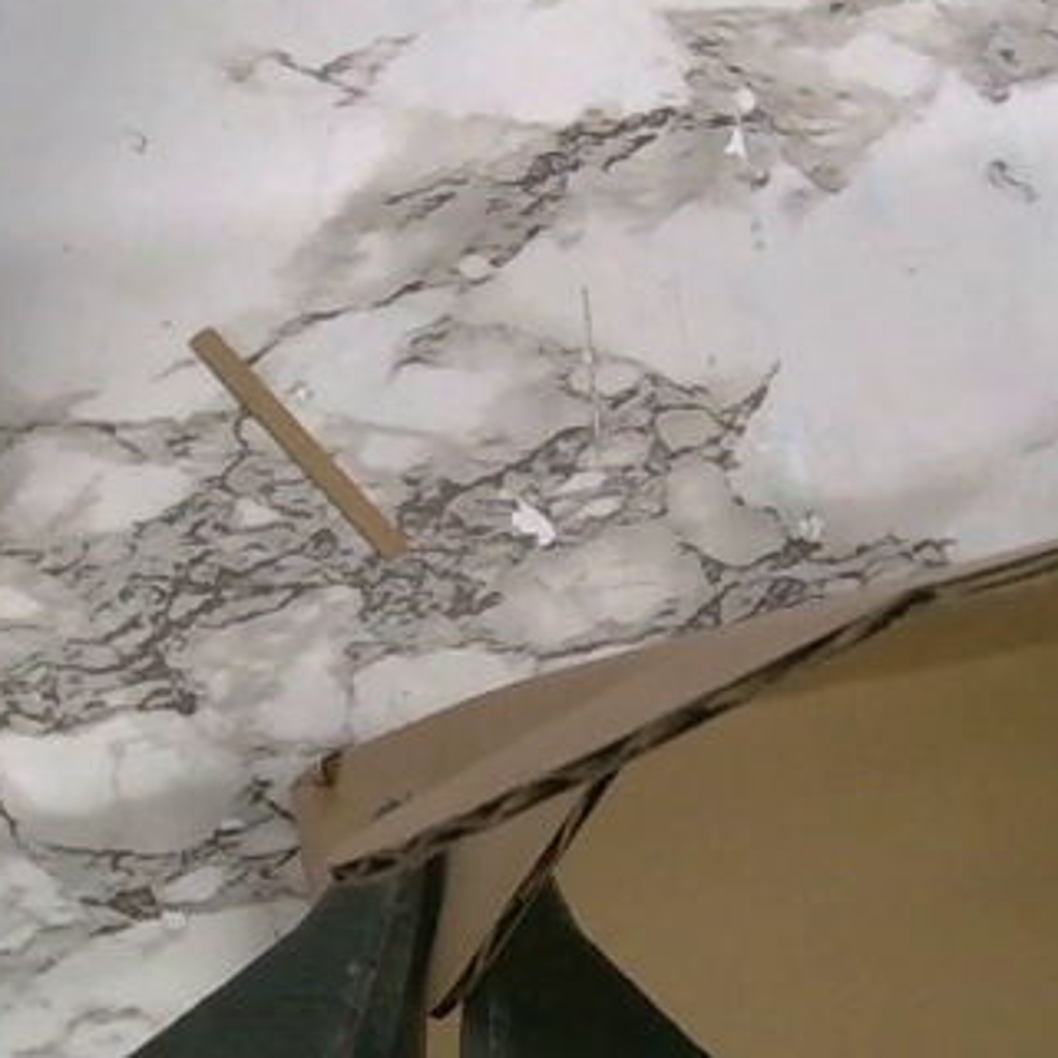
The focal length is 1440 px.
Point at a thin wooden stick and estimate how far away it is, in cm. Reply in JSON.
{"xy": [295, 441], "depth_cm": 24.4}
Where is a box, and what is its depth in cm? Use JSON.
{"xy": [963, 841], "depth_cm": 26.4}
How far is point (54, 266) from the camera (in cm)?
23.6
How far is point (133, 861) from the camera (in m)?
0.231
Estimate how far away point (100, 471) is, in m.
0.235
